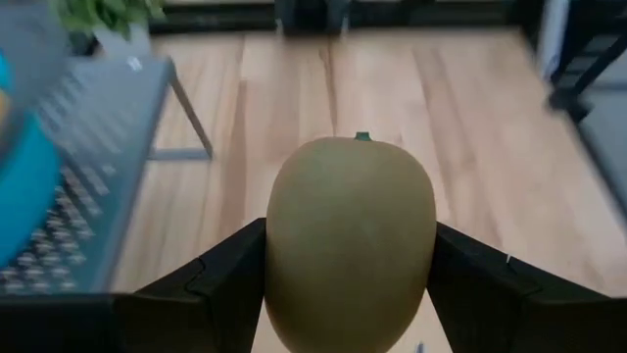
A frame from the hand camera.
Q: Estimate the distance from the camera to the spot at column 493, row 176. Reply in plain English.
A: Maybe 39.8 cm.
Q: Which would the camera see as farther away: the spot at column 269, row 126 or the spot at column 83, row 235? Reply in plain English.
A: That would be the spot at column 269, row 126.
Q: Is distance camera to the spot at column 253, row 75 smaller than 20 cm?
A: No.
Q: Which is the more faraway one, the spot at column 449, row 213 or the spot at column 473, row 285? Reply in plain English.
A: Farther: the spot at column 449, row 213
